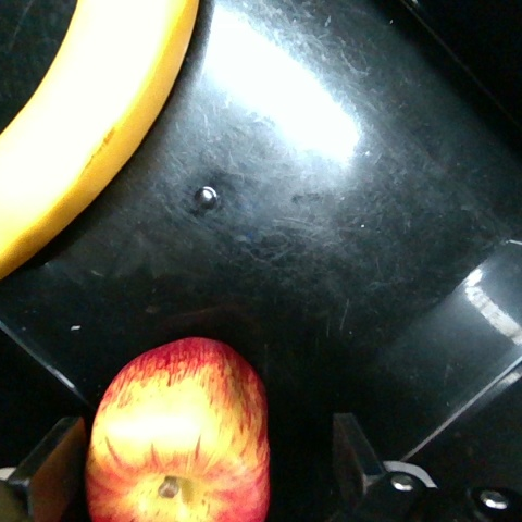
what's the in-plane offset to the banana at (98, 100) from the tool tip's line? 3.6 cm left and 11.8 cm up.
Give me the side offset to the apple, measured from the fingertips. Should be 0.8 cm left.
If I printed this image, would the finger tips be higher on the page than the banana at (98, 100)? No.
